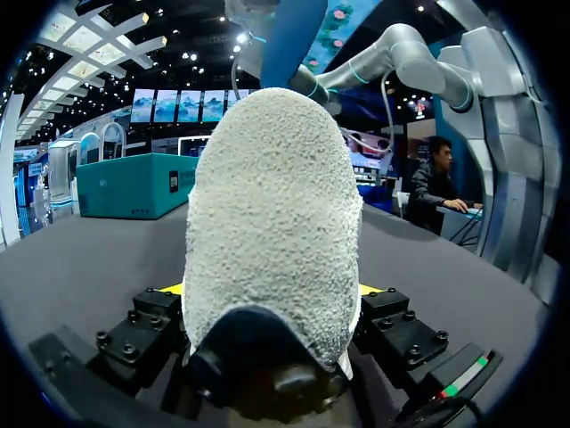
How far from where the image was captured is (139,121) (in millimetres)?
3906

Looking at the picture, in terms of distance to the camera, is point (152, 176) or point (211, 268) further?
point (152, 176)

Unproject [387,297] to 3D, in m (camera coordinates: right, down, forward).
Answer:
(0.049, 0.038, 0.069)

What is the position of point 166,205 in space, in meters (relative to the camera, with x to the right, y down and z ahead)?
(-0.264, -0.019, 0.385)

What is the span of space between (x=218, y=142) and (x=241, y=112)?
0.01 meters

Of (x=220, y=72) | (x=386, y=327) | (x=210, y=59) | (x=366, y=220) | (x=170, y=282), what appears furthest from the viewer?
(x=220, y=72)

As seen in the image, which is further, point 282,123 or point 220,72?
point 220,72

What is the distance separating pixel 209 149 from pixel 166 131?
18.994ft

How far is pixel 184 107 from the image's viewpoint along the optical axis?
4265 mm

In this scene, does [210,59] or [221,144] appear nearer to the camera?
[221,144]

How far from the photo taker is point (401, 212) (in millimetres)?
1484

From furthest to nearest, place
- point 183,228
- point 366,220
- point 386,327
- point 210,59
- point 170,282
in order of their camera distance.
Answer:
point 210,59 > point 366,220 > point 183,228 > point 170,282 > point 386,327

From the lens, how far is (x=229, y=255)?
5.6 cm

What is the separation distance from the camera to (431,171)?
1102 mm

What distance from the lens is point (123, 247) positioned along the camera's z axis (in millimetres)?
206

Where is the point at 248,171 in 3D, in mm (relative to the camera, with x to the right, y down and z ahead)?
(-10, -14, 62)

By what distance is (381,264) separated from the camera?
0.693 feet

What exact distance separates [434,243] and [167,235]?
47.9cm

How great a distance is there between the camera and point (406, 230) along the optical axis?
343 millimetres

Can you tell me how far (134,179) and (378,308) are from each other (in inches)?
17.31

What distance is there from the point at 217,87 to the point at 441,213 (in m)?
5.63

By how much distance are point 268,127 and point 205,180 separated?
3.0 cm

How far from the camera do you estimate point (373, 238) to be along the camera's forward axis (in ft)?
0.99
